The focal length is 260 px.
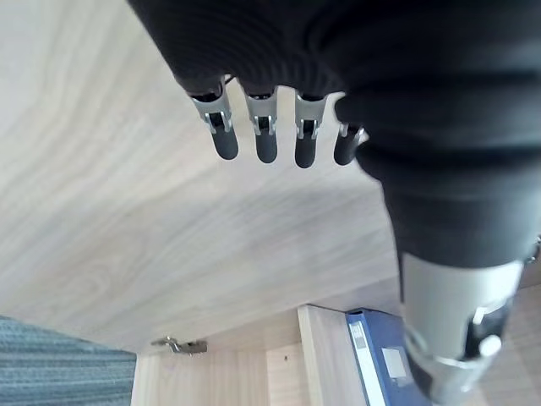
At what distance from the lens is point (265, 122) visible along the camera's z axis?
0.466ft

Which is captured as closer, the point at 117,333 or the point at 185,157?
the point at 185,157

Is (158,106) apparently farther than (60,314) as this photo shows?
No

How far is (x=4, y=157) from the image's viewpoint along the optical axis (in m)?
0.19

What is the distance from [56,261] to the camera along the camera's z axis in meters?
0.29

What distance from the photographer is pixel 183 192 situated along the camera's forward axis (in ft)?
0.70

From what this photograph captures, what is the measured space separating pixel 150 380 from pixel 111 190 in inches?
17.76

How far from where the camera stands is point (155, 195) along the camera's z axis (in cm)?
21.7

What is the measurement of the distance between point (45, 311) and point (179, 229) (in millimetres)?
300

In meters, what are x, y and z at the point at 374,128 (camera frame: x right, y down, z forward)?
(0.021, -0.019, 0.057)

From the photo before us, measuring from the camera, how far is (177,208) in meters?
0.23

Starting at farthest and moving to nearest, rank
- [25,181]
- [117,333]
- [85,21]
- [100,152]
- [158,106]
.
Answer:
[117,333]
[25,181]
[100,152]
[158,106]
[85,21]

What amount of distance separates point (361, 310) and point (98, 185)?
1.196ft

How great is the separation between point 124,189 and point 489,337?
0.768ft

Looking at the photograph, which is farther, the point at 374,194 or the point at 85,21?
the point at 374,194

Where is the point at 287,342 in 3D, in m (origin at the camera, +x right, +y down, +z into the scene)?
(0.027, 0.284, 0.609)

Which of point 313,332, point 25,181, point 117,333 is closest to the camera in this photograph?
point 25,181

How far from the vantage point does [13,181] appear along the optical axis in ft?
0.68

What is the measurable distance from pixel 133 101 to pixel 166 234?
0.420ft

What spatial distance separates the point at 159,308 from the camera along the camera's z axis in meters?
0.37

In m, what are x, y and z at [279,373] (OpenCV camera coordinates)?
(0.008, 0.390, 0.670)

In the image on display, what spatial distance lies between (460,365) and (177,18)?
113 millimetres

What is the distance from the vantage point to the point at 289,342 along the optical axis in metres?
0.61
